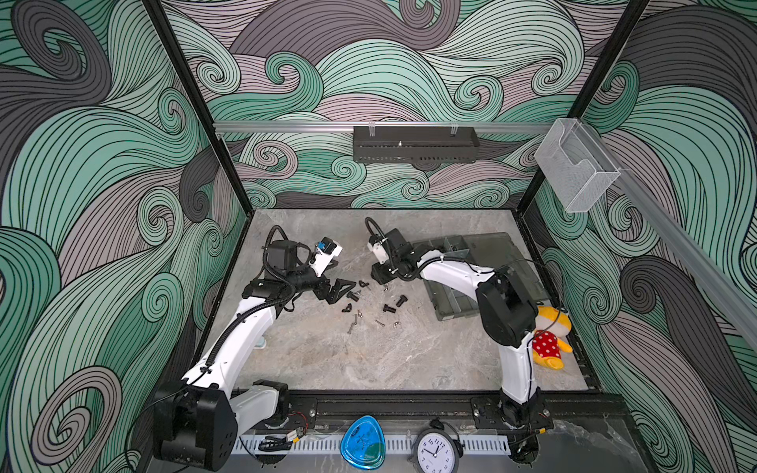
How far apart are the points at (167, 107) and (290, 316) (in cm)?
69.9
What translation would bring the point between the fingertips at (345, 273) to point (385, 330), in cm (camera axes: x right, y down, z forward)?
11.3, 19.5, 11.1
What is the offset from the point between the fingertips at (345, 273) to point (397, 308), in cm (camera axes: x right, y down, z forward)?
15.4, 13.6, 15.6
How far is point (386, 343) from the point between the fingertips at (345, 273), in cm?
26.6
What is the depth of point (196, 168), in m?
0.917
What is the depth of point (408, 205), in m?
1.279
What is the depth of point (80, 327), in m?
0.555
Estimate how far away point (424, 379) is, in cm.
81.1
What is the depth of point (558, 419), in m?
0.742
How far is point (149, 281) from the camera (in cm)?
72.8
